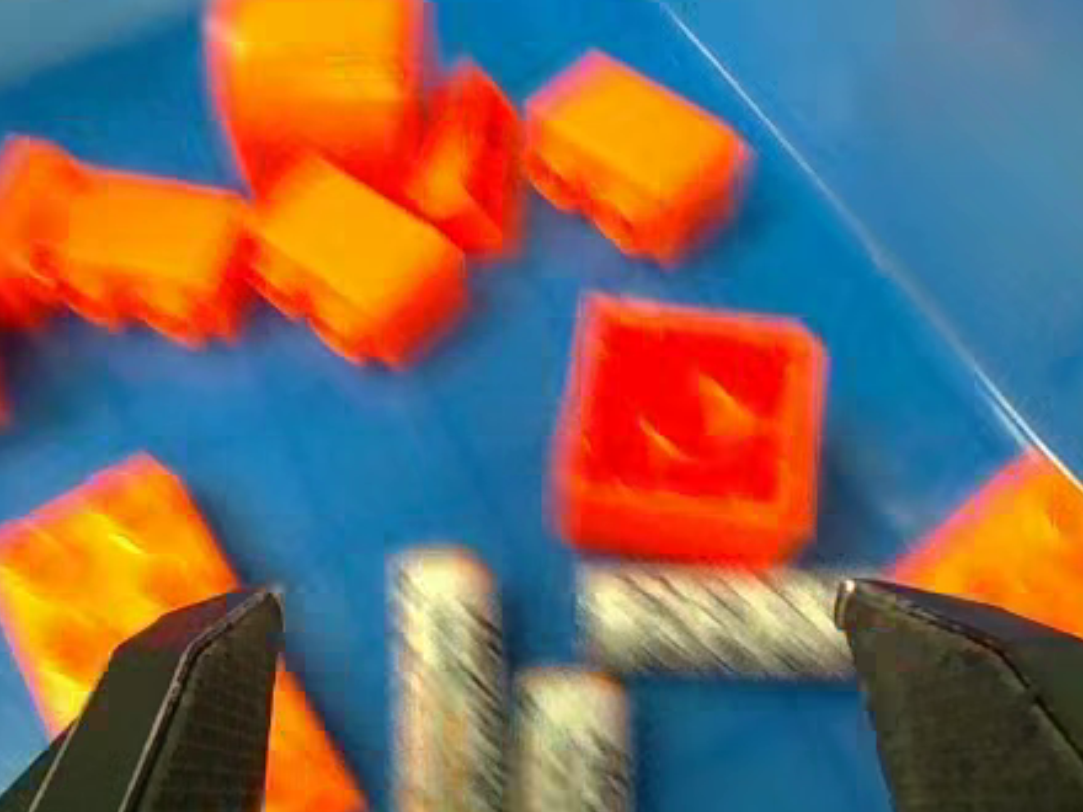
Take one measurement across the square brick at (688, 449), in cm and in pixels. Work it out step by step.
True span: about 3.9 cm
Edges: (675, 560), (706, 311)
Span in the image = sqrt((706 - 675)^2 + (560 - 311)^2) = 251 px
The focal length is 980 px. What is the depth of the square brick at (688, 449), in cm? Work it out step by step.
Distance = focal length * true span / span in the image = 980 * 3.9 / 251 = 15.2 cm
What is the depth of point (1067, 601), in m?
0.123
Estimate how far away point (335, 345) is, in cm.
16.8
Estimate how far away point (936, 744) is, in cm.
8.4
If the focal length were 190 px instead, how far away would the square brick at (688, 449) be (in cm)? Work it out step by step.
Distance = focal length * true span / span in the image = 190 * 3.9 / 251 = 3.0 cm
